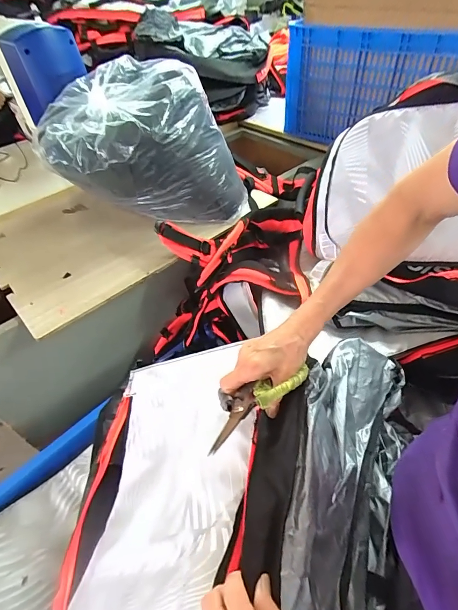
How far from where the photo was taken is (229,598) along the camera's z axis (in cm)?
27.8

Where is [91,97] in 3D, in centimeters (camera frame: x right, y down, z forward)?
(-30.3, -45.8, 75.4)

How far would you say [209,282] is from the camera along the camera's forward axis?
0.803 metres

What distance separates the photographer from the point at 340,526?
402 mm

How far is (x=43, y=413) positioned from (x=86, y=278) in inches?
14.20

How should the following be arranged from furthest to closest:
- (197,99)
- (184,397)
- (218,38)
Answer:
(218,38) > (197,99) > (184,397)

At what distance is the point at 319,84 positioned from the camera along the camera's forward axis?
101.6cm

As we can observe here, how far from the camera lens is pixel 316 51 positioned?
95.3cm

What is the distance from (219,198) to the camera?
0.814 m

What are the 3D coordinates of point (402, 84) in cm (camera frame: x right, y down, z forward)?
(45.6, -58.1, 89.7)

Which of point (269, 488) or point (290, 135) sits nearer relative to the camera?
point (269, 488)

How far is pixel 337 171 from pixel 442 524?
697 mm

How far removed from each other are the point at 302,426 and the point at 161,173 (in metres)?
0.600

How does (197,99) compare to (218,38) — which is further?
(218,38)

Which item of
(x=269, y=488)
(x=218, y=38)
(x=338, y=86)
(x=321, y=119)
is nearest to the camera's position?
(x=269, y=488)

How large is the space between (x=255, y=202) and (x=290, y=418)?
0.662m

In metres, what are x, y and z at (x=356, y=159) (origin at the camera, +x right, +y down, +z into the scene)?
(0.282, -0.324, 0.758)

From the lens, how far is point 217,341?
83.0cm

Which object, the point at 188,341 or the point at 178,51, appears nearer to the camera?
the point at 188,341

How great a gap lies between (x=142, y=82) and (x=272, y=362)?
0.728 meters

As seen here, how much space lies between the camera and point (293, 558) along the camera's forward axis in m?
0.322

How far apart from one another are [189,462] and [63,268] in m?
0.542

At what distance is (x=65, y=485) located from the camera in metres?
0.728
